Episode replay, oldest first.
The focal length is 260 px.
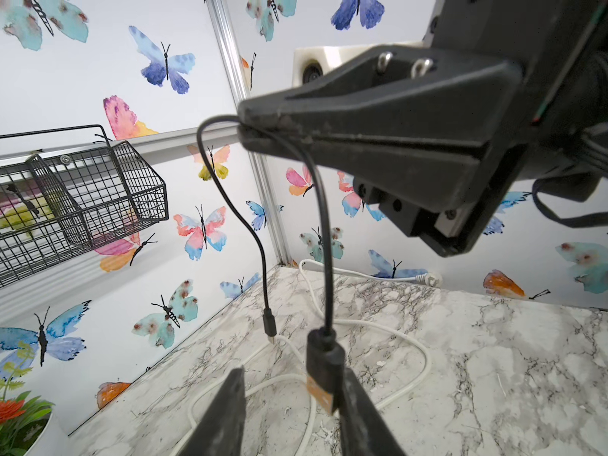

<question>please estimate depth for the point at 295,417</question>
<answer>34.3 cm</answer>
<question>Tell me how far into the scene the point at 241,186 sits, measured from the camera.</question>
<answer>71.0 cm</answer>
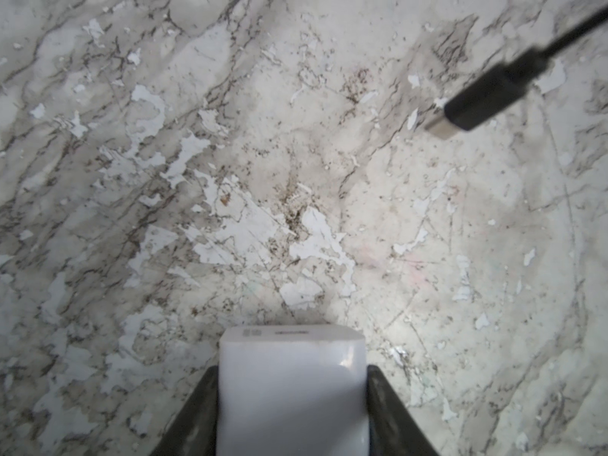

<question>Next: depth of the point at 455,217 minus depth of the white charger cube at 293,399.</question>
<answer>5.3 cm</answer>
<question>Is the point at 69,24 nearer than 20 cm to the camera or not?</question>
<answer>yep</answer>
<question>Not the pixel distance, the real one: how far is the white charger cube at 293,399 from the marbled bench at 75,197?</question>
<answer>11.8 cm</answer>
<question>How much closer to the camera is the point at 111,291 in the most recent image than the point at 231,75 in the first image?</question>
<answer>56.5 cm</answer>
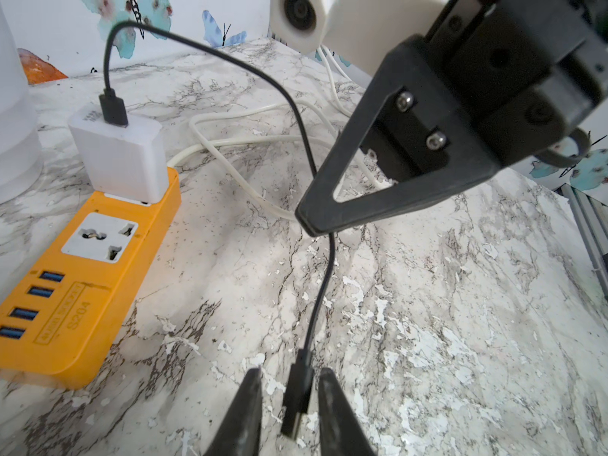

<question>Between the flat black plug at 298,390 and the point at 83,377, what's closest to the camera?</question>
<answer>the flat black plug at 298,390</answer>
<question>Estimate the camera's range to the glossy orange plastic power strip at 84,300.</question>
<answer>13.7 cm</answer>
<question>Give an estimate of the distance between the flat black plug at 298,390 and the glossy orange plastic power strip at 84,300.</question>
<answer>13.4 cm</answer>
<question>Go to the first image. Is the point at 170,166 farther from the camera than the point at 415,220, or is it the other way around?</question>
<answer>the point at 170,166</answer>
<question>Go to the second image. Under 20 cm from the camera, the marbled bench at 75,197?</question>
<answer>yep</answer>
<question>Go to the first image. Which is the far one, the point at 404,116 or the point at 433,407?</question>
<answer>the point at 433,407</answer>
